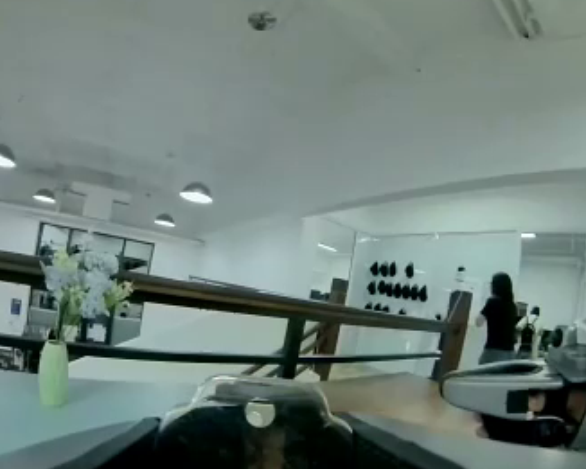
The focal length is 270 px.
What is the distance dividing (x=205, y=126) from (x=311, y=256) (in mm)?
2463

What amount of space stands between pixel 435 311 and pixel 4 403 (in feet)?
15.240

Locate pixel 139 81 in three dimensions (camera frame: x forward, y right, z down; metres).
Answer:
(2.888, -1.777, -1.966)

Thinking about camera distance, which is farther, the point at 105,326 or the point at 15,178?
the point at 105,326

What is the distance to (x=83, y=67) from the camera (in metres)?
2.435

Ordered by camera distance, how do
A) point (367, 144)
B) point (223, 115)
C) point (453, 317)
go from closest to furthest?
1. point (453, 317)
2. point (367, 144)
3. point (223, 115)

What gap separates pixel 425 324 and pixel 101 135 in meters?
4.802

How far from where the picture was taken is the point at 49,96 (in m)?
2.626

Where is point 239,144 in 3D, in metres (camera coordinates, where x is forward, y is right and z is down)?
(4.340, -0.818, -1.471)

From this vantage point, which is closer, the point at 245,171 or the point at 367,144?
the point at 367,144

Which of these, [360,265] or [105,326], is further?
[105,326]

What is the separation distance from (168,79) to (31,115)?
220.9cm

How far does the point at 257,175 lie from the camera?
4.671 m

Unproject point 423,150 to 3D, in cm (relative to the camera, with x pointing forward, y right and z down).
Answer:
(250.9, 121.6, -80.6)

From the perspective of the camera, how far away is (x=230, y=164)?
15.818ft

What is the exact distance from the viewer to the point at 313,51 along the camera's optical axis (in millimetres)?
2798

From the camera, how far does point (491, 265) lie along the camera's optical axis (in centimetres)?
353.1

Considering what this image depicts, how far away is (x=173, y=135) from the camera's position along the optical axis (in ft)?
12.985

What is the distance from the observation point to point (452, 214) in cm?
399.5

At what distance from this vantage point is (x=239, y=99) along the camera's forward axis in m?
3.463

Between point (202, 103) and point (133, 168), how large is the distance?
2.104 meters

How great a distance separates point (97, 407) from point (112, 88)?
3821 millimetres

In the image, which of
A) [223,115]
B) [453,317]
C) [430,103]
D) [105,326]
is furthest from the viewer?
[105,326]
